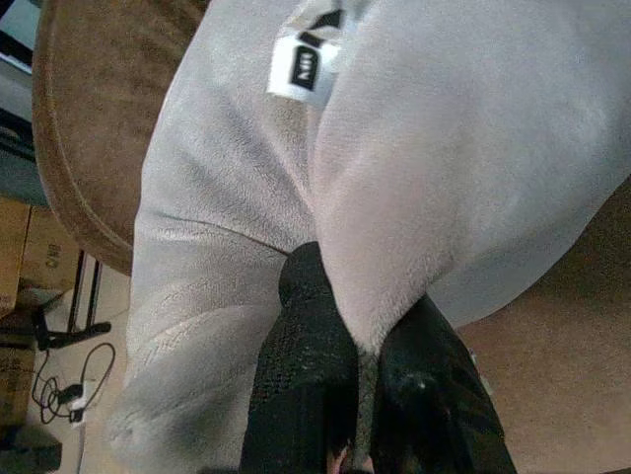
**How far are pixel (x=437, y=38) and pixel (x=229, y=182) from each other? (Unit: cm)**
6.6

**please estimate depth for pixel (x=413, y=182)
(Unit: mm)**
64

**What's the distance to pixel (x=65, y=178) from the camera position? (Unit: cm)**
49.4

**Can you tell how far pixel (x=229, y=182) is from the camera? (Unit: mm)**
114

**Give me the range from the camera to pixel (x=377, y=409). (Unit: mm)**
62

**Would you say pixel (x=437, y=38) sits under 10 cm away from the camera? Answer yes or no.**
yes

